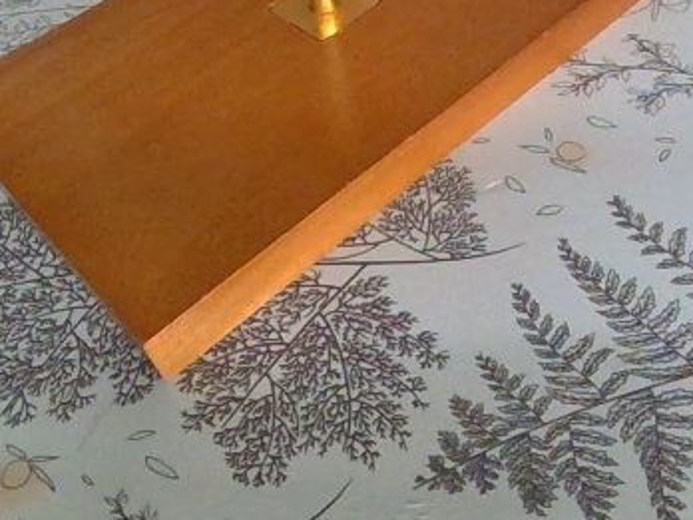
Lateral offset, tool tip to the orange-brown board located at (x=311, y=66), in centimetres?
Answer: left 1.6
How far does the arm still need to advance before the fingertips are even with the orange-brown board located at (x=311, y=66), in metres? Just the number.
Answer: 0.153
